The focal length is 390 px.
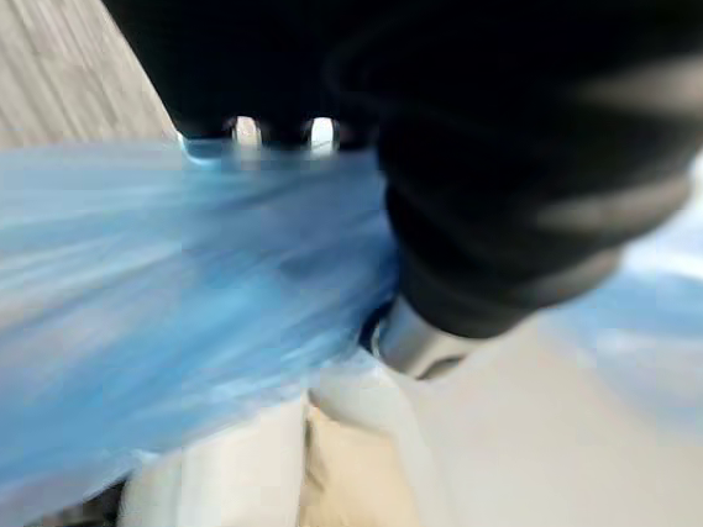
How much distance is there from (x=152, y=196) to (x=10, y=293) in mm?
54

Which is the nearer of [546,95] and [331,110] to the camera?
[546,95]

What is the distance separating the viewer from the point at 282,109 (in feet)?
0.31

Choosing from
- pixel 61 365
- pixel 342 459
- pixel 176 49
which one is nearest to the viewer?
pixel 176 49

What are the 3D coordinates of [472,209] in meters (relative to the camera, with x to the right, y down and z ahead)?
(0.019, -0.008, 0.061)

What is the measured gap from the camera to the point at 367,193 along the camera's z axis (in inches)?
4.54

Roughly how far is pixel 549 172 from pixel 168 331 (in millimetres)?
110

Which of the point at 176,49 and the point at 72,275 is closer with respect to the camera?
the point at 176,49

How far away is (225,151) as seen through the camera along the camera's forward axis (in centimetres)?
12.7

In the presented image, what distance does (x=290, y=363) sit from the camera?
123 millimetres

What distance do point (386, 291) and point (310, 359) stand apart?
1.37 inches

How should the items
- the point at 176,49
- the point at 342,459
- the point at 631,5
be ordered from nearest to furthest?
the point at 631,5 < the point at 176,49 < the point at 342,459

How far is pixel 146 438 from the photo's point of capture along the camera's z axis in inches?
4.76

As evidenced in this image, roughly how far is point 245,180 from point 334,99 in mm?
53

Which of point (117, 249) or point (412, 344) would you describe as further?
point (117, 249)

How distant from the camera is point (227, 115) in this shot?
4.08 inches

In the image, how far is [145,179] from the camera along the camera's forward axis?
129 millimetres

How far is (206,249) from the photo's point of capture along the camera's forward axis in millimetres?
120

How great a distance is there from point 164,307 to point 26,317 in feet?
0.14

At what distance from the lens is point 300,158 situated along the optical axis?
0.12 m

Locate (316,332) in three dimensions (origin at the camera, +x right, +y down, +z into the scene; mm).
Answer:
(-11, 22, 119)

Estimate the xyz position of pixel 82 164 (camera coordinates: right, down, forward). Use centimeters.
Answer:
(-9.6, -3.5, 13.9)

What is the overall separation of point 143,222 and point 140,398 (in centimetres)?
5.6
